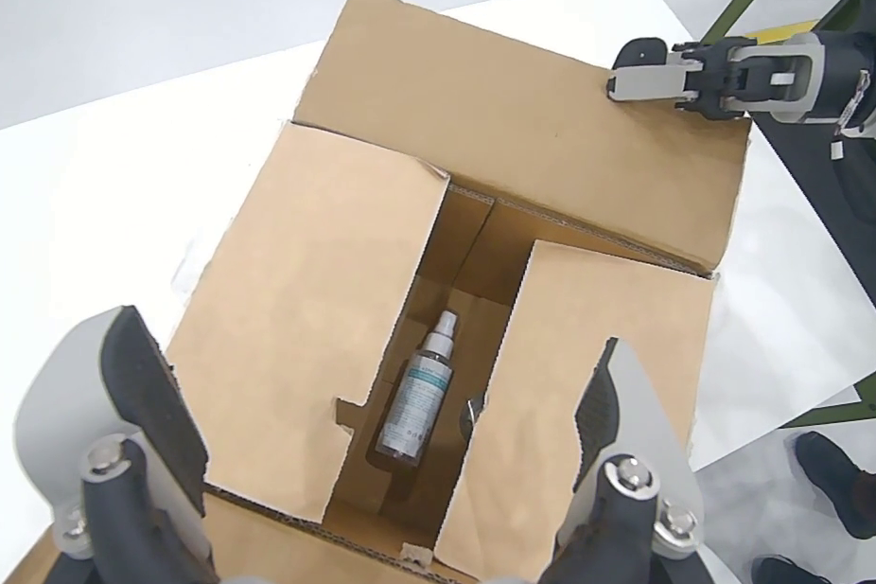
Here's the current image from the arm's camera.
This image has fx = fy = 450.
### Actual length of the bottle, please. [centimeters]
Approximately 13.9 centimeters.

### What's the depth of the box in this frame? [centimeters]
Approximately 30.0 centimeters.

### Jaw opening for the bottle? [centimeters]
Approximately 3.8 centimeters.

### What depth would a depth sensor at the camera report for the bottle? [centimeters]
Approximately 37.0 centimeters.

